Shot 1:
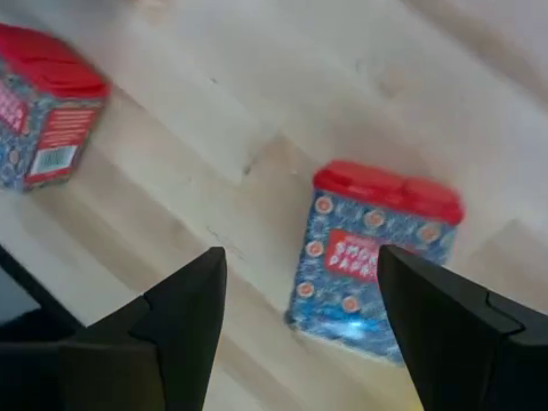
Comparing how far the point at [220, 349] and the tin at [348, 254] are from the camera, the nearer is the tin at [348, 254].
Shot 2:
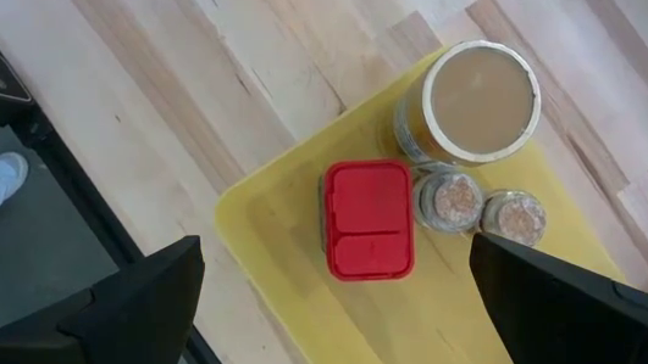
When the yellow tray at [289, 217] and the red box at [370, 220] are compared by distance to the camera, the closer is the red box.
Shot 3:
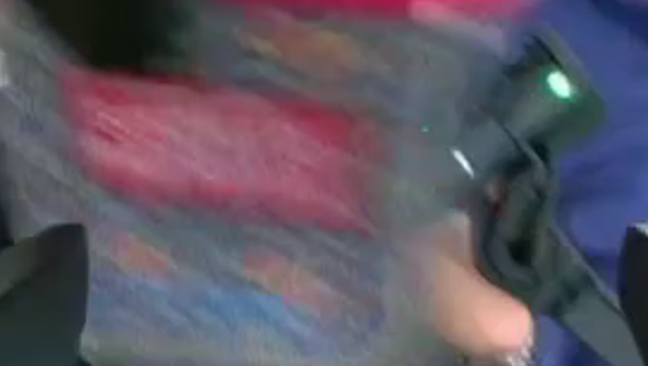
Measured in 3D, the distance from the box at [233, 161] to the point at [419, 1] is 3.2 cm.
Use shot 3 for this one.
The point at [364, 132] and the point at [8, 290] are 4.5 cm apart.
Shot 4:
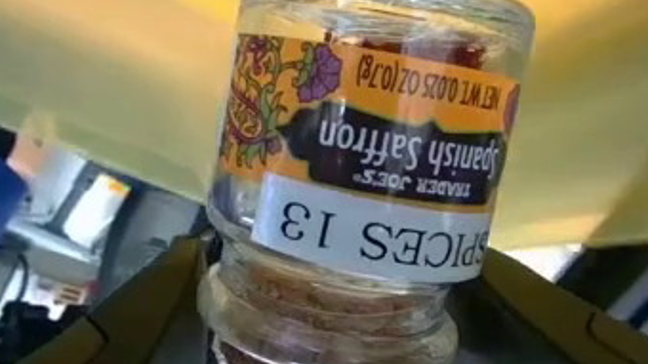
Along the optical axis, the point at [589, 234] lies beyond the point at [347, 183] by 9.2 cm.
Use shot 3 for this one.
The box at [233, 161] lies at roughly 10.0 cm from the camera.
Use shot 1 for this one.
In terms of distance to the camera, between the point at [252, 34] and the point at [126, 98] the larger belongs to the point at [126, 98].
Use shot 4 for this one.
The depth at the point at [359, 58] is 7.5 cm.
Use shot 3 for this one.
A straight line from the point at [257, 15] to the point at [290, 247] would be 3.7 cm long.
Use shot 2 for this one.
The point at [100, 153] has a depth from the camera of 28.8 cm.
